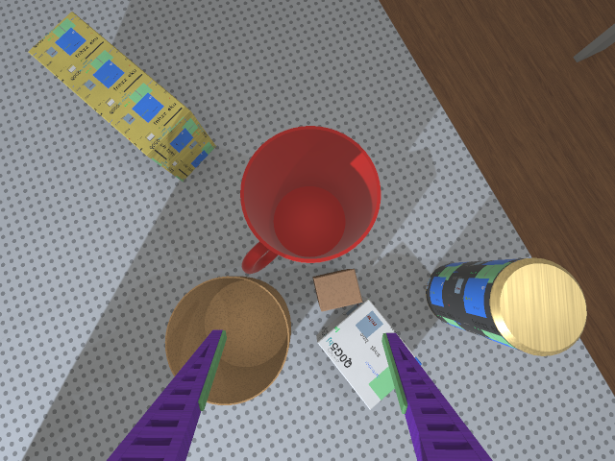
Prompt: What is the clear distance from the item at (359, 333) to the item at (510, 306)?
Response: 4.6 centimetres

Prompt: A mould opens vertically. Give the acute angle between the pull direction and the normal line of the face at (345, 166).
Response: 87°

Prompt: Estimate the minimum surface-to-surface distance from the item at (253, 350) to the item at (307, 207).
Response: 0.4 centimetres

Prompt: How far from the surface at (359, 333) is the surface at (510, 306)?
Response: 12.9 centimetres

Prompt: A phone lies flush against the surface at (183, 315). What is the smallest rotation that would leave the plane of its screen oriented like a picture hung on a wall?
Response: 1°

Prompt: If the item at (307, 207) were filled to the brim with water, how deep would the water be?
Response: 12.2 centimetres

